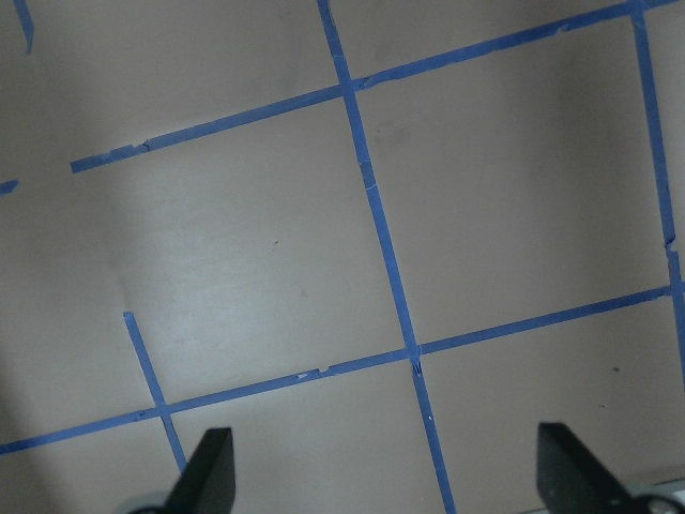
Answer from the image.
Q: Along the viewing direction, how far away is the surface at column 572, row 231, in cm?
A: The surface at column 572, row 231 sits about 42.9 centimetres away.
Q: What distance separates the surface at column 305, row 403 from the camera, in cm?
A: Approximately 47.0 centimetres.
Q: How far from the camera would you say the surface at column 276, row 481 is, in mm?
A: I'd say 487 millimetres.
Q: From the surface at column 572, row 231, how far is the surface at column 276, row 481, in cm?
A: About 36.4 centimetres apart.
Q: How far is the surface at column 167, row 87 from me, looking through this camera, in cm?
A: 41.6 centimetres.
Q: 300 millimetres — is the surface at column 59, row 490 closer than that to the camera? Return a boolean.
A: false
